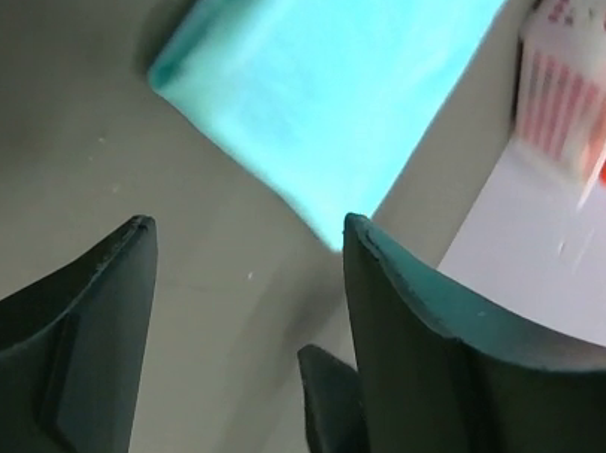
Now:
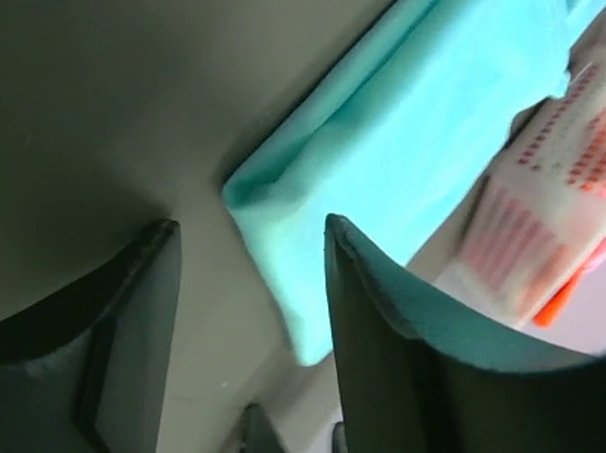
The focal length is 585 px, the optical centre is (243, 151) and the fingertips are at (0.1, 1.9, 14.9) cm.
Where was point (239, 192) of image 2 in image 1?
[163, 74]
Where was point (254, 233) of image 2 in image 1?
[192, 108]
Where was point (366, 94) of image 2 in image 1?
out of view
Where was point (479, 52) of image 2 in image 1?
out of view
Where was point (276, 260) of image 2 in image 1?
[225, 127]
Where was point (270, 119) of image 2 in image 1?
[178, 3]
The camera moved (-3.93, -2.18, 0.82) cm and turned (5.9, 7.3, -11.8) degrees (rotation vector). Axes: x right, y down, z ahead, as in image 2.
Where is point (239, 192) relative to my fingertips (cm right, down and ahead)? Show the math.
Same point in image 1: (163, 74)
Lens distortion: small
Without the rotation = (163, 74) rotated by (-5.9, -7.3, 11.8) degrees = (99, 111)
Disparity in x = 99 - 239 = -140 px
Pixels from centre = 99 - 243 = -144 px
Depth = (focal length * move right - pixels from centre * move ahead) / disparity = (585 * (-3.93) - (-144) * 0.82) / (-140) = (-2299.05 - (-118.08)) / (-140) = -2180.97 / (-140) = 15.6 cm
Right of the camera = (x - centre x) * depth / focal length = (239 - 243) * 15.6 / 585 = -0.1 cm
Down from the camera = (y - centre y) * depth / focal length = (192 - 151) * 15.6 / 585 = 1.1 cm
From the fingertips = (right, down, depth) - fingertips = (-0.1, 1.1, 15.6) - (0.1, 1.9, 14.9) = (-0.2, -0.8, 0.7) cm
Between the fingers? maybe
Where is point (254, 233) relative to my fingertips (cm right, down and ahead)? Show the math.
Same point in image 1: (192, 108)
Lens distortion: small
Without the rotation = (192, 108) rotated by (-5.9, -7.3, 11.8) degrees = (120, 150)
Disparity in x = 120 - 254 = -134 px
Pixels from centre = 120 - 243 = -123 px
Depth = (focal length * move right - pixels from centre * move ahead) / disparity = (585 * (-3.93) - (-123) * 0.82) / (-134) = (-2299.05 - (-100.86)) / (-134) = -2198.19 / (-134) = 16.4 cm
Right of the camera = (x - centre x) * depth / focal length = (254 - 243) * 16.4 / 585 = 0.3 cm
Down from the camera = (y - centre y) * depth / focal length = (233 - 151) * 16.4 / 585 = 2.3 cm
From the fingertips = (right, down, depth) - fingertips = (0.3, 2.3, 16.4) - (0.1, 1.9, 14.9) = (0.2, 0.4, 1.5) cm
Between the fingers? maybe
